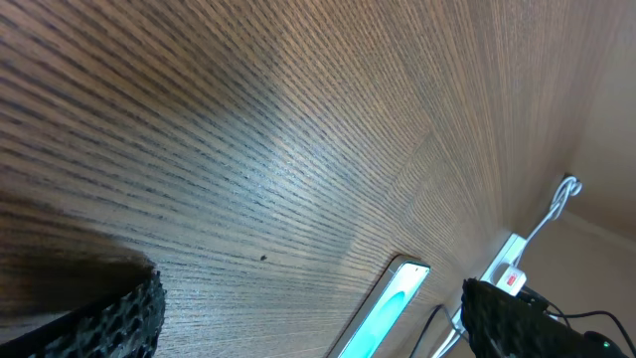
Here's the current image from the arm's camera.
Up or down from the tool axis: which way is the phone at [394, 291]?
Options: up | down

down

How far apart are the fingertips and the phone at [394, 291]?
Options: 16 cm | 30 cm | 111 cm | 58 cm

16 cm

